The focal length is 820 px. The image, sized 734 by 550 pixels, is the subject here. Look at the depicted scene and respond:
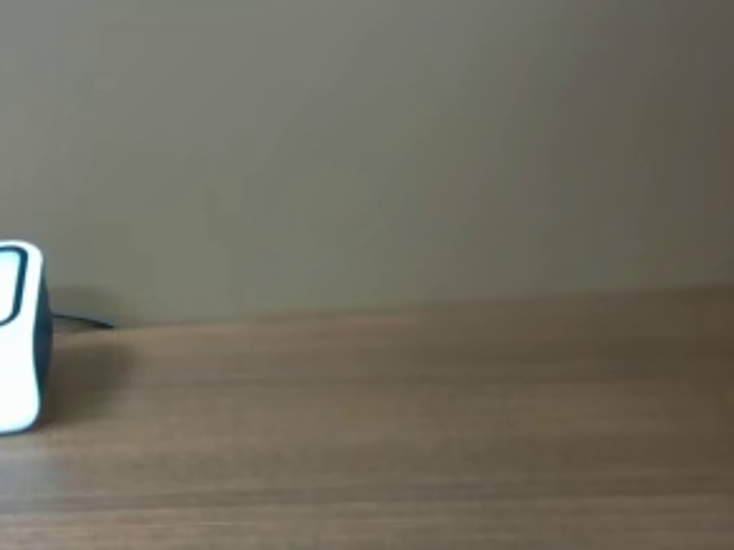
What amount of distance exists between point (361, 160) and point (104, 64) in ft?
0.634

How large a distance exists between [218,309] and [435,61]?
0.240 m

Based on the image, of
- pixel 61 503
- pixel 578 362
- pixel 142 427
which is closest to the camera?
pixel 61 503

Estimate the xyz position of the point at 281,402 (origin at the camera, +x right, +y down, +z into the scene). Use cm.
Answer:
(-5.5, 8.1, 51.2)

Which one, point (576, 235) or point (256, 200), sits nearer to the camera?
point (256, 200)

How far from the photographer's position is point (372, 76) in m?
0.588

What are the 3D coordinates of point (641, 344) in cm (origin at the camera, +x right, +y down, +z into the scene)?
(18.4, 4.9, 58.7)

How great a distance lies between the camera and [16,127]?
21.92 inches

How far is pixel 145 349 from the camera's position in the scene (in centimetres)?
58.4

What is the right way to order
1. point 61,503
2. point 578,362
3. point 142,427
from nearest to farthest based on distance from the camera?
point 61,503 < point 142,427 < point 578,362

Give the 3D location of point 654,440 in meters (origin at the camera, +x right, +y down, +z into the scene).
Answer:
(0.157, 0.092, 0.473)

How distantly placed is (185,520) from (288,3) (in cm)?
34.7

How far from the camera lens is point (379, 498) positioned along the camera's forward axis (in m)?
0.421

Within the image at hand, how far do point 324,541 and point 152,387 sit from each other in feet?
0.653

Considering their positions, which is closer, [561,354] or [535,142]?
[561,354]

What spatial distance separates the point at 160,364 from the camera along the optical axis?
0.562 m

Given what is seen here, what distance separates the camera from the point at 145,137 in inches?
22.64

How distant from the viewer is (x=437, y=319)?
63.2cm

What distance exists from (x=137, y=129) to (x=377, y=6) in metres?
0.184

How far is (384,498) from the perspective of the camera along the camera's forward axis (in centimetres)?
42.1

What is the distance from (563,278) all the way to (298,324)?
0.694 ft

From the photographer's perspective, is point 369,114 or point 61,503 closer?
point 61,503

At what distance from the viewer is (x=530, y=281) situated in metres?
0.667
